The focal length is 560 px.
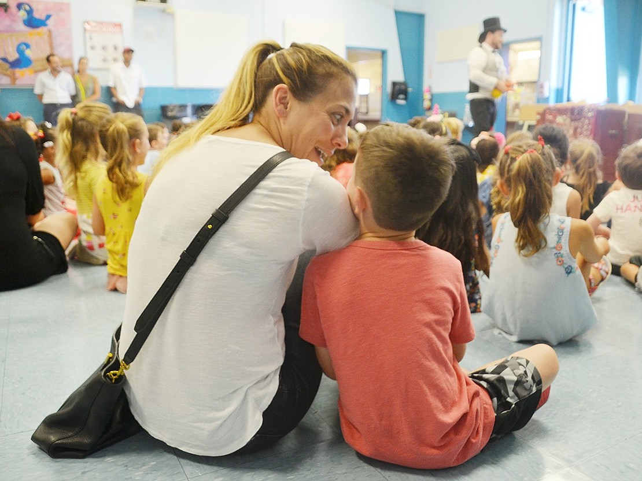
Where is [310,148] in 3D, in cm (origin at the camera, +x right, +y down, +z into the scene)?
(-3, -24, 145)

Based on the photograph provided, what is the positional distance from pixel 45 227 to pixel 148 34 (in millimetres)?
6732

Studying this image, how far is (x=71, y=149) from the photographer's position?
3.33 meters

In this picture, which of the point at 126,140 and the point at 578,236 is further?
the point at 126,140

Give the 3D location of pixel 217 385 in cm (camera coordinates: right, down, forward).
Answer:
(-24, 34, 130)

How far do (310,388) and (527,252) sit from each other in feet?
3.83

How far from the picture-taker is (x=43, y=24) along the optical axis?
8266mm

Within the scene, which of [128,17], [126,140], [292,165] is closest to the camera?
[292,165]

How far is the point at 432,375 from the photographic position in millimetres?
1317

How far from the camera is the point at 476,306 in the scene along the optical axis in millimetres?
2656

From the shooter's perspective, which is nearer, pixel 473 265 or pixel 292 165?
pixel 292 165

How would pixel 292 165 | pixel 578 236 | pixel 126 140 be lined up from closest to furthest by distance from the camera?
pixel 292 165
pixel 578 236
pixel 126 140

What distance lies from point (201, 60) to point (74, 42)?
1988 mm

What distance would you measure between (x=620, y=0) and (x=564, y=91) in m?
1.65

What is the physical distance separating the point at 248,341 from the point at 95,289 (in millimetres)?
2032

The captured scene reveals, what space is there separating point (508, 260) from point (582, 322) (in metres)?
0.38

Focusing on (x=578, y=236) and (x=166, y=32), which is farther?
(x=166, y=32)

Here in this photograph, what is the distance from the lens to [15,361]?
2096 mm

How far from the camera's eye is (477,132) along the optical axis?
5906mm

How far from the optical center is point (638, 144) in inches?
124

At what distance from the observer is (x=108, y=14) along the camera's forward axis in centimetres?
868

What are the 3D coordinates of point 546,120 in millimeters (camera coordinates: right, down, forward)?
(2355, -1255, 5844)

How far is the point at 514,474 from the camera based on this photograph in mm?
1409
